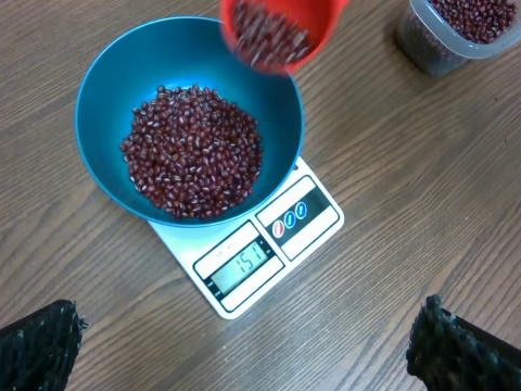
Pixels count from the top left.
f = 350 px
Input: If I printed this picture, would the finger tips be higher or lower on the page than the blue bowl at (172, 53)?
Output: Lower
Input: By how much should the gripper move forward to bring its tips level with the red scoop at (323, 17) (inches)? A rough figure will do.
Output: 5 inches
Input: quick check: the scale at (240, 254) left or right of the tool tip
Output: Left
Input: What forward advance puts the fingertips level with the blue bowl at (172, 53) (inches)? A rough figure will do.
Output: 10 inches
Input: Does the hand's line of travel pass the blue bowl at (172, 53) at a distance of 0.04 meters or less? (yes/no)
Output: No
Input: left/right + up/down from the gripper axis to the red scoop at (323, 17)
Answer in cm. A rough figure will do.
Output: Right by 4 centimeters and up by 8 centimeters
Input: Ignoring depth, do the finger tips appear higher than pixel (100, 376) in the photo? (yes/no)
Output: Yes
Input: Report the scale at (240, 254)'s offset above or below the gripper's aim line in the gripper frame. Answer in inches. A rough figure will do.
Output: Down by 5 inches
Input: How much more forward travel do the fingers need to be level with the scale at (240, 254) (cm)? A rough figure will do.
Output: 20 centimeters
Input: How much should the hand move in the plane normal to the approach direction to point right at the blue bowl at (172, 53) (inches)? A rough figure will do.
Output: Left by 3 inches and up by 2 inches
